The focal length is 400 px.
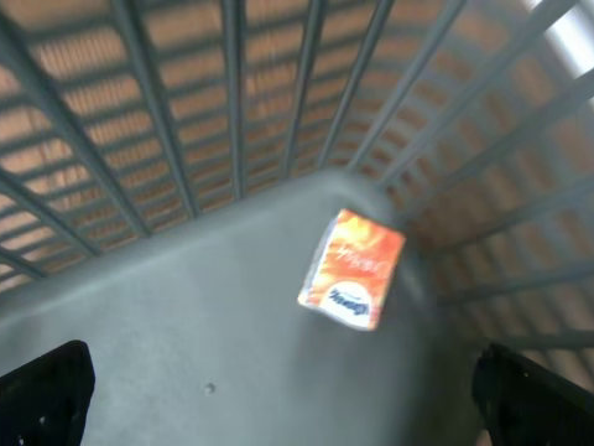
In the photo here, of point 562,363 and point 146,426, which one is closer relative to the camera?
point 562,363

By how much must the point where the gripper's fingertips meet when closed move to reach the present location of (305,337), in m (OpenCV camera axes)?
(0.010, 0.048, 0.194)

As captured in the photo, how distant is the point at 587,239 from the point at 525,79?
79 millimetres

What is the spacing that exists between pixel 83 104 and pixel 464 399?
11.79 inches

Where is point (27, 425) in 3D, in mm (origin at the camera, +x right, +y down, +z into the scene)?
(-53, 40, 77)

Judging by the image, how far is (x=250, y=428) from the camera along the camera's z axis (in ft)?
0.883

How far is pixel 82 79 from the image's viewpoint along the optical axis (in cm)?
14.0

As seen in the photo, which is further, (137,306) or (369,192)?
(369,192)

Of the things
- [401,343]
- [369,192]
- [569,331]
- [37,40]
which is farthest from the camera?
[369,192]

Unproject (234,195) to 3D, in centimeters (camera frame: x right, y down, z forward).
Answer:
(-4.6, -2.0, 29.2)

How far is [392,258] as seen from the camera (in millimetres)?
286

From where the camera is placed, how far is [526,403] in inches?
3.03

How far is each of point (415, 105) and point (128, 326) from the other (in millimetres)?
238

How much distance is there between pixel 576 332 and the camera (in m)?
0.214

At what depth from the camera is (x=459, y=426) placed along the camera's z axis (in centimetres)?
28.4

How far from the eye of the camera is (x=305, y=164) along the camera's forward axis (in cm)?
29.8

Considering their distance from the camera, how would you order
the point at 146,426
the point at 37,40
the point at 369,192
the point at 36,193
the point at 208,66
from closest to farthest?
the point at 37,40 < the point at 208,66 < the point at 36,193 < the point at 146,426 < the point at 369,192

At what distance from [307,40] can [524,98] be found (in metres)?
0.104

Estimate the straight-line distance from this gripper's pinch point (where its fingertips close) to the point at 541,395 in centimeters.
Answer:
5.3

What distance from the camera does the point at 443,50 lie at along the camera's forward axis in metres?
0.204

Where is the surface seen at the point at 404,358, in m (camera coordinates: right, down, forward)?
(0.078, 0.099, 0.295)

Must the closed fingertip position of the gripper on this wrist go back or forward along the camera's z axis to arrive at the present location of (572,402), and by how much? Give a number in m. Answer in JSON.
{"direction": "back", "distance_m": 0.029}

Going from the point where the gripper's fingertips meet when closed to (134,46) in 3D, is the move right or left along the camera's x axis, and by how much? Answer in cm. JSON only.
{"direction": "left", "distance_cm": 5.2}

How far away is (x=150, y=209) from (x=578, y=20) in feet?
0.766

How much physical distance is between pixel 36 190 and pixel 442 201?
0.232m

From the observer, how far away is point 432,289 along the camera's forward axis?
0.306 m

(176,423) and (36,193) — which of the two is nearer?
(36,193)
